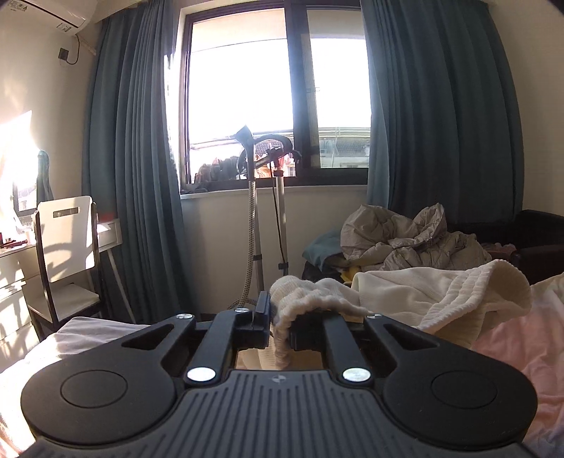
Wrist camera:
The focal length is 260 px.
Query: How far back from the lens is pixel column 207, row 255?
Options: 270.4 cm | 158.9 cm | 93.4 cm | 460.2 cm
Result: 158.9 cm
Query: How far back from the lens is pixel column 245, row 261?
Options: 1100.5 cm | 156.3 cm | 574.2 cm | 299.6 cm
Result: 156.3 cm
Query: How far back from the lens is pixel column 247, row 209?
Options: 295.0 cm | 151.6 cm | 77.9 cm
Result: 151.6 cm
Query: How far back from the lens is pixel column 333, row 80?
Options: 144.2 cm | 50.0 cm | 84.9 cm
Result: 144.2 cm
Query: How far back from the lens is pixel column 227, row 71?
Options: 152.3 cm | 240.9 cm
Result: 152.3 cm
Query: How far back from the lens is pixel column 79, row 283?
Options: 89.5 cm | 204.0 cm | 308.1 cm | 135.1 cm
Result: 135.1 cm
